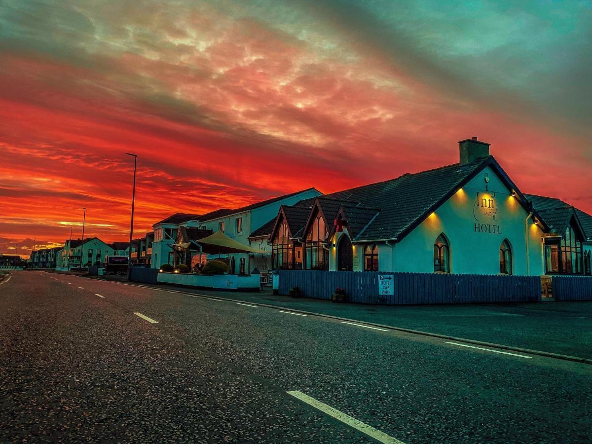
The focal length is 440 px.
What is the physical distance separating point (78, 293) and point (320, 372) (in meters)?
16.0

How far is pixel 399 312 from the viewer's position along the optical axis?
1608 centimetres

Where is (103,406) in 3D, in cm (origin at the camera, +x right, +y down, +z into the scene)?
(-177, 169, 402)

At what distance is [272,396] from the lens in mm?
4387

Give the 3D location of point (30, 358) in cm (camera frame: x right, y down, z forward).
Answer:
(-358, 184, 591)

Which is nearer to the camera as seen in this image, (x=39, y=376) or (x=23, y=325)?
(x=39, y=376)

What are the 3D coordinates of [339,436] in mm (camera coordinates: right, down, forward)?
(337, 1676, 3414)

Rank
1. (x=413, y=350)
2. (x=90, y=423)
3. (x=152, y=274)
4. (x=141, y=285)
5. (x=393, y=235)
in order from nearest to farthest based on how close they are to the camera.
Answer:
(x=90, y=423), (x=413, y=350), (x=393, y=235), (x=141, y=285), (x=152, y=274)

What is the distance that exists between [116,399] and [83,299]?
12.6 metres

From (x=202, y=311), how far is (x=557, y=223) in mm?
28086

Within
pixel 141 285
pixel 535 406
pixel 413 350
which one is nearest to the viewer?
pixel 535 406

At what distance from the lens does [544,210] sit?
33.2 meters

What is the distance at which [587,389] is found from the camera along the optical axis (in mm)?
5348

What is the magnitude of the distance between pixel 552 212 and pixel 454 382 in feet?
105

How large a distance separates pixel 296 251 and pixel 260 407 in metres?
30.0

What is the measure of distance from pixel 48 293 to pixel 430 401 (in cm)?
1842

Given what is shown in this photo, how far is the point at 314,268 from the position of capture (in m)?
31.2

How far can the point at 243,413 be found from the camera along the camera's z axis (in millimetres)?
3879

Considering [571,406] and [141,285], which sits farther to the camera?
[141,285]

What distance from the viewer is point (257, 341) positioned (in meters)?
7.76

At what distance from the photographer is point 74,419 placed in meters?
3.67

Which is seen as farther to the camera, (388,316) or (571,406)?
(388,316)

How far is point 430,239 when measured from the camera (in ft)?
82.1
